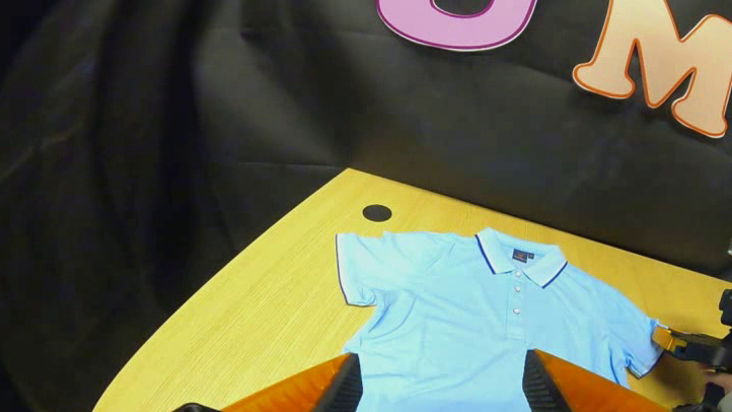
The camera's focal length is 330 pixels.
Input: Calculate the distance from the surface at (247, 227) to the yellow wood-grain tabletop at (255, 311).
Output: Approximately 19.7 inches
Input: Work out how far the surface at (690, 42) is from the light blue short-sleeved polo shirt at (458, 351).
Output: Approximately 26.1 inches
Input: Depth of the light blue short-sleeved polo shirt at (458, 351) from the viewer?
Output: Approximately 12.8 inches
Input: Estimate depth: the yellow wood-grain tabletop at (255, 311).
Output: Approximately 14.6 inches
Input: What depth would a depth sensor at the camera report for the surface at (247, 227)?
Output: Approximately 32.7 inches
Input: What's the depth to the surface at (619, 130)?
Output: Approximately 16.1 inches
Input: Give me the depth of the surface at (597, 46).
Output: Approximately 14.1 inches
